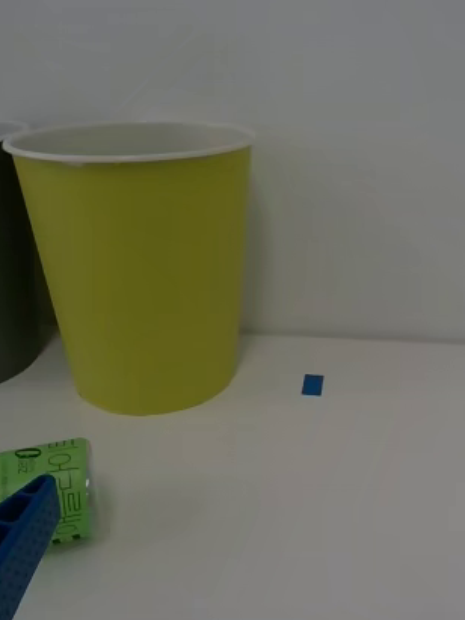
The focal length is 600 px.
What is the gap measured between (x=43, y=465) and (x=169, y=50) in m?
0.395

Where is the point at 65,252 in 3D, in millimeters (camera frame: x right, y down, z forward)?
(-128, -44, 468)

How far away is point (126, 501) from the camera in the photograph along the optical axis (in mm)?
431

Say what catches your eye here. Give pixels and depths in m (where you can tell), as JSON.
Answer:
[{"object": "green bin", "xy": [144, 285], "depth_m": 0.469}, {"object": "bottle", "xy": [0, 488]}]

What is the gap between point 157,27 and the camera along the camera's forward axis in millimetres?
559

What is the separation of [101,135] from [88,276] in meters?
0.184

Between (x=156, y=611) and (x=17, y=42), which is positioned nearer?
(x=156, y=611)

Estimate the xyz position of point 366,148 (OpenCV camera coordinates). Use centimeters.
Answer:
(13.0, -15.8, 57.3)

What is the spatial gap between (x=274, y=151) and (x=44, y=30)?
246 mm

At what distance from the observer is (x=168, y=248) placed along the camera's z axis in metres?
0.457

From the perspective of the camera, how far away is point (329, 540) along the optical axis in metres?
0.389

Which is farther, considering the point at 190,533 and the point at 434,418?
the point at 434,418

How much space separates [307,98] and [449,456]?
349mm

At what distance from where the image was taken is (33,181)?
45.2 centimetres

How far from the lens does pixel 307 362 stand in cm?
61.0

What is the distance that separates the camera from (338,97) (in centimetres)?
55.8

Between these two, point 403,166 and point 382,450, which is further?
point 403,166

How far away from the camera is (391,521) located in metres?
0.403
